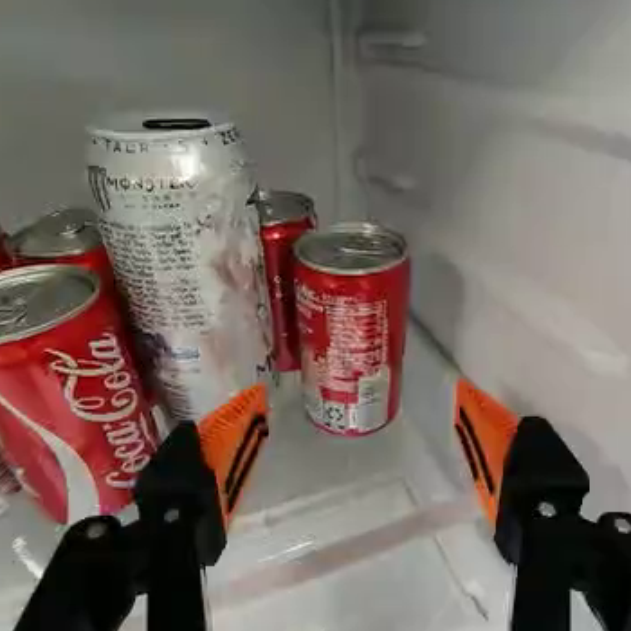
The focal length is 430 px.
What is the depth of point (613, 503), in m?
0.190
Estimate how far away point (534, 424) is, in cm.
14.0
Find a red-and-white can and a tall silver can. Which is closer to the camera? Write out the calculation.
Red-and-white can: pixel (350, 262), depth: about 19.4 cm
Tall silver can: pixel (170, 175), depth: about 15.8 cm
Compare the depths: 15.8 < 19.4
Closer: tall silver can
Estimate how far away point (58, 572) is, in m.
0.104
